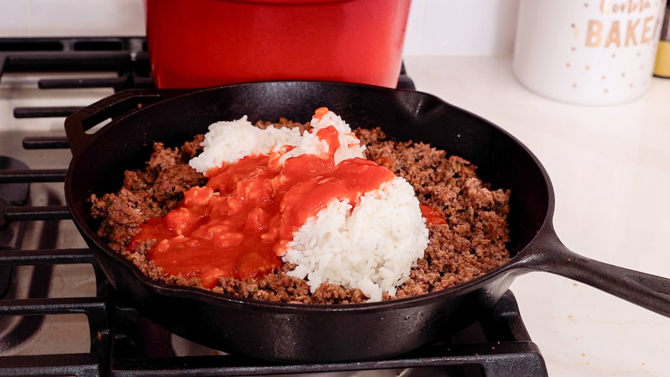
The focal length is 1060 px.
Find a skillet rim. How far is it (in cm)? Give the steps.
Location: (302, 308)
Endpoints: (67, 200), (556, 237)
Apparent size = sqrt((556 - 67)**2 + (237 - 200)**2) = 490 px
Actual size ~ 25.9 cm
Distance = focal length * actual size / apparent size = 1060 * 25.9 / 490 = 56.0 cm
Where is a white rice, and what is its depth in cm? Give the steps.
Location: (339, 226)
Endpoints: (221, 121), (408, 272)
Apparent size = sqrt((408 - 221)**2 + (272 - 121)**2) = 240 px
Actual size ~ 14.9 cm
Distance = focal length * actual size / apparent size = 1060 * 14.9 / 240 = 65.8 cm
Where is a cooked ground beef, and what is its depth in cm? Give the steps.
Location: (409, 162)
Endpoints: (94, 215), (506, 225)
Apparent size = sqrt((506 - 94)**2 + (225 - 215)**2) = 412 px
Actual size ~ 27.5 cm
Distance = focal length * actual size / apparent size = 1060 * 27.5 / 412 = 70.8 cm
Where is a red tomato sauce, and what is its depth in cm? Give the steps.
Location: (252, 213)
Endpoints: (150, 259), (369, 160)
Apparent size = sqrt((369 - 150)**2 + (259 - 160)**2) = 240 px
Actual size ~ 15.3 cm
Distance = focal length * actual size / apparent size = 1060 * 15.3 / 240 = 67.6 cm
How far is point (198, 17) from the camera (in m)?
0.77
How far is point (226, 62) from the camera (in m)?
0.79
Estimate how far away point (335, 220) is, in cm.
65.8
